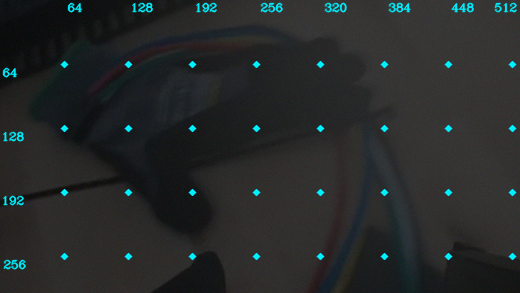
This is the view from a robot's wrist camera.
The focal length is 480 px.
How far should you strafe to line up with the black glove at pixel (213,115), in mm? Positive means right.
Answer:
-57
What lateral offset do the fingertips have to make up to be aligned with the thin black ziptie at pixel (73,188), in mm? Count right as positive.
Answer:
-156
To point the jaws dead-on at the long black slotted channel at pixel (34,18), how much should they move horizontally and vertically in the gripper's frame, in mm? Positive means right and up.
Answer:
-205, +46
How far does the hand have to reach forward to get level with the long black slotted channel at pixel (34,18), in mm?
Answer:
289
